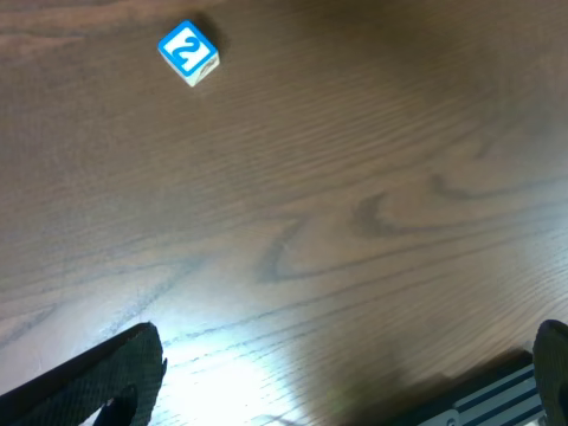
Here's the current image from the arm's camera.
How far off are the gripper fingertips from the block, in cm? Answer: 25.1 centimeters
